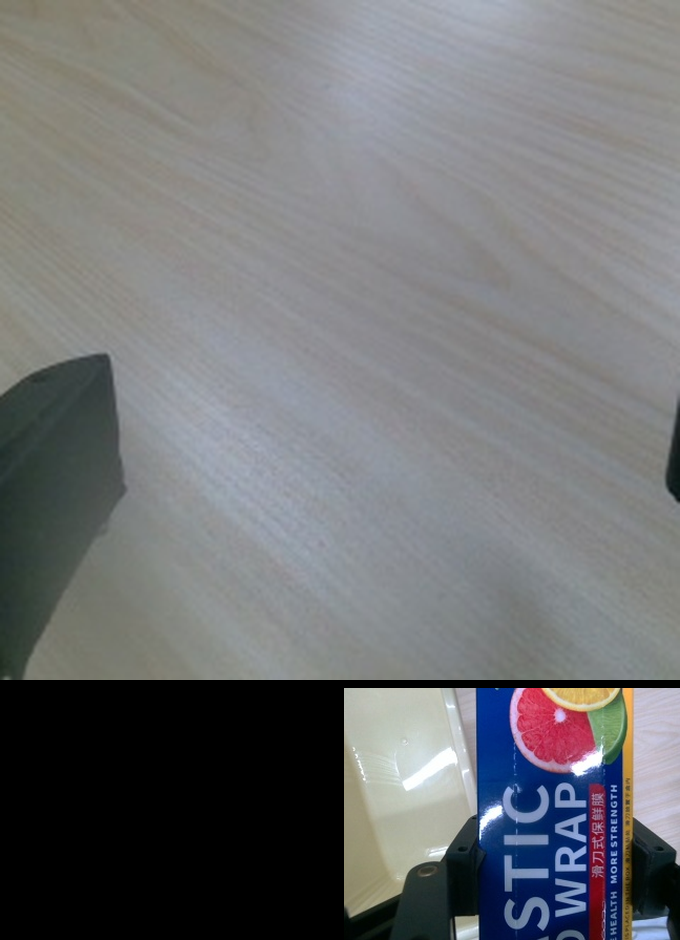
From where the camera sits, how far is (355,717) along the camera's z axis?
0.303 m

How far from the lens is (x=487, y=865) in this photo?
0.079 metres

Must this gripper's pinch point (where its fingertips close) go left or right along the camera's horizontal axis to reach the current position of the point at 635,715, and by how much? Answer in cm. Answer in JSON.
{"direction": "right", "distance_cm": 17.8}

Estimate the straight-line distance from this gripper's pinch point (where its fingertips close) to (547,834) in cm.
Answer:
3.5

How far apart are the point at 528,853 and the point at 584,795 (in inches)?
1.09

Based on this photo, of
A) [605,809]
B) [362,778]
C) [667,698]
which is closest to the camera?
[605,809]

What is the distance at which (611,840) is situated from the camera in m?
0.077

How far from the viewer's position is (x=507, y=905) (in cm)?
7.8

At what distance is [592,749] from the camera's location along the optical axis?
76mm

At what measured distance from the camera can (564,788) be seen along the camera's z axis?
77 mm

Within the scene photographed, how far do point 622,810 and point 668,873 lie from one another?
0.025 meters

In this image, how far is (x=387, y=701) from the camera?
0.305 meters

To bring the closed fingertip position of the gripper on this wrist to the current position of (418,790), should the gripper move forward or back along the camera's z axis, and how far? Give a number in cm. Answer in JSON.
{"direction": "forward", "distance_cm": 20.8}

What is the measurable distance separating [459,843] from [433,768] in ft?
0.880

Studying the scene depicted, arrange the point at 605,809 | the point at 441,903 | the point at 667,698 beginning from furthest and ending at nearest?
the point at 667,698 > the point at 605,809 > the point at 441,903

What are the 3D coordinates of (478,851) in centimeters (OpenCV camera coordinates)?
(-1.1, 1.3, 7.9)

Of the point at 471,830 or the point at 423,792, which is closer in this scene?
the point at 471,830

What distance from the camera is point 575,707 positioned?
7.6 cm

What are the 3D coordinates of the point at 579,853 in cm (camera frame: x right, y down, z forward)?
(2.3, 1.4, 7.7)

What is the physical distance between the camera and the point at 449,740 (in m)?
0.318

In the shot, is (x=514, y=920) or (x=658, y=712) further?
(x=658, y=712)

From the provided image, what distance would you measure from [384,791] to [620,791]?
31.8 centimetres

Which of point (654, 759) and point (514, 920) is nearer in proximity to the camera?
point (514, 920)

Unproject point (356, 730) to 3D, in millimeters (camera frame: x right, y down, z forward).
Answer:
(-199, -107, 305)

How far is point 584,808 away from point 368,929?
0.242ft

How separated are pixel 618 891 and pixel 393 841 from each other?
0.316m

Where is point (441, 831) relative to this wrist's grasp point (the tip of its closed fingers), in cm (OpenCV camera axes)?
(-11.7, 1.7, 21.8)
